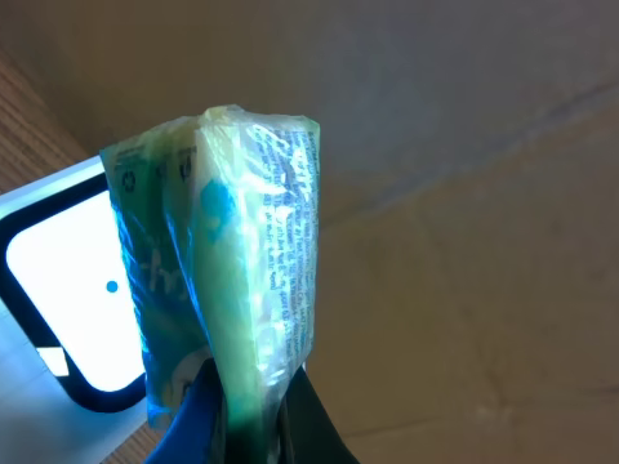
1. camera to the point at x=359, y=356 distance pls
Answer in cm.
26.8 cm.
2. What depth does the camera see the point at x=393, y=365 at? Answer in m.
0.263 m.
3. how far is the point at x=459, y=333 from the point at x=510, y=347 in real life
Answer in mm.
25 mm.
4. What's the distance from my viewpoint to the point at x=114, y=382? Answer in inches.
5.1 in.
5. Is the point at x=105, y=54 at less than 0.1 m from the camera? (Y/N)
N.
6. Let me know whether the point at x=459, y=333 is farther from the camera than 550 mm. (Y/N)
N.
